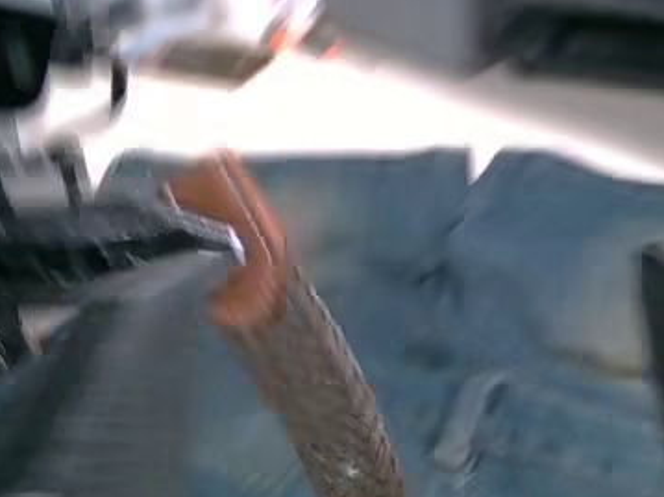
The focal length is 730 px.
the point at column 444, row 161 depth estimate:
415 millimeters
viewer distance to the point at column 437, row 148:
429 millimeters
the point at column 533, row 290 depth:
330 millimeters
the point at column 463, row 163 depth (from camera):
412 millimeters
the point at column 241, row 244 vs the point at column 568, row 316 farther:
the point at column 568, row 316
